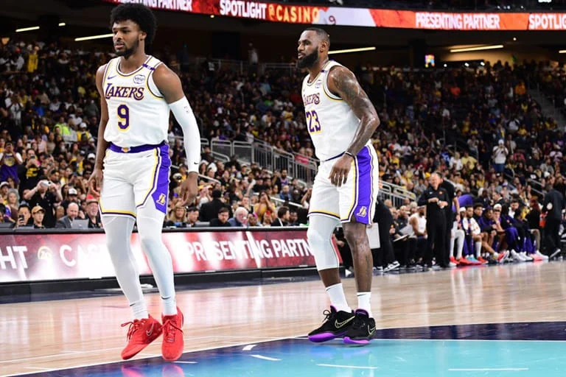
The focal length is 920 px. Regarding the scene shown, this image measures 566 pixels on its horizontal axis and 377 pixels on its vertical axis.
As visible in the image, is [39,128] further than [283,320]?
Yes

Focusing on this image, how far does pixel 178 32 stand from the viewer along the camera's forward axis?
34812 mm

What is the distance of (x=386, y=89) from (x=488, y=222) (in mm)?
12869

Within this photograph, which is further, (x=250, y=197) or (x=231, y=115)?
(x=231, y=115)

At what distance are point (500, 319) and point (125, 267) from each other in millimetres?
3203

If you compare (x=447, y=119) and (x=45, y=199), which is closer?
(x=45, y=199)

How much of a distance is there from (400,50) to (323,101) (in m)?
33.6

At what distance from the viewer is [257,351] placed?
227 inches

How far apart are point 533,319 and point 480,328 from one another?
0.71 meters

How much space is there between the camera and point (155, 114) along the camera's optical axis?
579cm

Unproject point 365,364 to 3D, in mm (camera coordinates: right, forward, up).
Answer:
(465, 5148, -985)

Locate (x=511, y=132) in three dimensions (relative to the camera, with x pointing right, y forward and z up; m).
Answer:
(8.08, 32.53, 1.97)

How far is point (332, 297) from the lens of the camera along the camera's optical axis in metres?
6.56

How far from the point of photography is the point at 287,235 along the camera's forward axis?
16.0 meters

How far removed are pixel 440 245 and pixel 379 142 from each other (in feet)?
32.4

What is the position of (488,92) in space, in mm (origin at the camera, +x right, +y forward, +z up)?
(7735, 34500, 3612)

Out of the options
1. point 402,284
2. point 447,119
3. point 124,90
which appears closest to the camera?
point 124,90

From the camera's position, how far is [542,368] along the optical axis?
471cm

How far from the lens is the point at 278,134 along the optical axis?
26.2 meters

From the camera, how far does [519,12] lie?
3334cm

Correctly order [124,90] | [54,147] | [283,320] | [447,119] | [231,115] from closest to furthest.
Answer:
[124,90] → [283,320] → [54,147] → [231,115] → [447,119]

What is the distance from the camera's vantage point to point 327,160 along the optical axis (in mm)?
6668

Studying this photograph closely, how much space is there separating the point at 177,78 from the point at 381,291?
636cm
